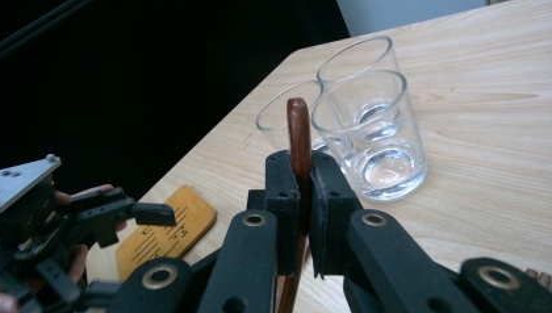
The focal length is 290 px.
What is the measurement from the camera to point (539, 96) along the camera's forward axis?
0.231 meters

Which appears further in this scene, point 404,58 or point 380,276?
point 404,58

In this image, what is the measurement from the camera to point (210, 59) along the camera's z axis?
1.379 metres

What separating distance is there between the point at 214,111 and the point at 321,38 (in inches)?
28.25

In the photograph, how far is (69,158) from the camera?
41.68 inches

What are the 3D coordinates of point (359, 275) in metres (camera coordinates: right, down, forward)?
(0.021, 0.030, 0.071)

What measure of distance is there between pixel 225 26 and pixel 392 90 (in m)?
1.374

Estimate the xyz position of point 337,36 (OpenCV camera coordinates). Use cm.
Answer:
(33.5, -65.9, 156.1)

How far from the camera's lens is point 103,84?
1105 mm

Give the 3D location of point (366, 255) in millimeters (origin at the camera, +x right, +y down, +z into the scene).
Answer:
(20, 22, 63)

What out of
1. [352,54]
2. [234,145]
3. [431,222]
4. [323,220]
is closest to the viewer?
[323,220]

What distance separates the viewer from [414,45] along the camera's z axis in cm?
39.6

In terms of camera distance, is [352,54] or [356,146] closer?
[356,146]

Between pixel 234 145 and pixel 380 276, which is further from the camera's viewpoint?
pixel 234 145

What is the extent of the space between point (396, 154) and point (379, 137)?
0.024 m

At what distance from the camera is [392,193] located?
0.759ft

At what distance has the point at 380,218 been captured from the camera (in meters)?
0.072

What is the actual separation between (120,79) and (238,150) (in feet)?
3.085

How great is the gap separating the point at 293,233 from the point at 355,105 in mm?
195

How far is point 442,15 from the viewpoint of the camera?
1362 millimetres

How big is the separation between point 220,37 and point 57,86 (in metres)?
0.722

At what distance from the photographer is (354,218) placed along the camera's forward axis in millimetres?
72

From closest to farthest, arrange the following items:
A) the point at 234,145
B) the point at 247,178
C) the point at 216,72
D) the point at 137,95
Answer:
the point at 247,178 → the point at 234,145 → the point at 137,95 → the point at 216,72
